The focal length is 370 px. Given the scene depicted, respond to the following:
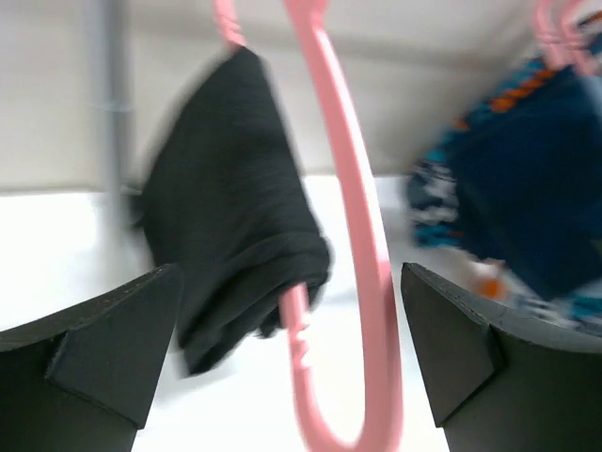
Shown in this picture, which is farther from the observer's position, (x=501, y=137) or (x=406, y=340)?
(x=406, y=340)

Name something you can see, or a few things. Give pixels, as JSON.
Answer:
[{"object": "hanger", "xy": [353, 217]}]

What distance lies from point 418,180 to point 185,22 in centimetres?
54.9

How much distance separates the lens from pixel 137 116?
49.6 centimetres

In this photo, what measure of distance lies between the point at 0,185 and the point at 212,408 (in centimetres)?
44.3

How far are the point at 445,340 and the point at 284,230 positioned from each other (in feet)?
0.37

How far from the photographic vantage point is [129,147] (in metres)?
0.54

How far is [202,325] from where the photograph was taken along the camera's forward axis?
0.740 feet

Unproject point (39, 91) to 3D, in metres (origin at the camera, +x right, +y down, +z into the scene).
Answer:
(-0.308, -0.162, 0.424)

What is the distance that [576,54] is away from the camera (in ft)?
1.59

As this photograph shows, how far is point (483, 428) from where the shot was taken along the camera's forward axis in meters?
0.08

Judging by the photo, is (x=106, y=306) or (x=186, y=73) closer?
(x=106, y=306)

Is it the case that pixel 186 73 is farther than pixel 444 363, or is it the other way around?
pixel 186 73

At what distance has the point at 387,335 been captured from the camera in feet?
0.41

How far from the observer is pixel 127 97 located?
18.30 inches

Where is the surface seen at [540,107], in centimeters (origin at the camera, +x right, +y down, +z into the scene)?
(30.5, -15.9, 46.8)

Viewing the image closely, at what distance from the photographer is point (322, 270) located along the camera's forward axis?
199 millimetres
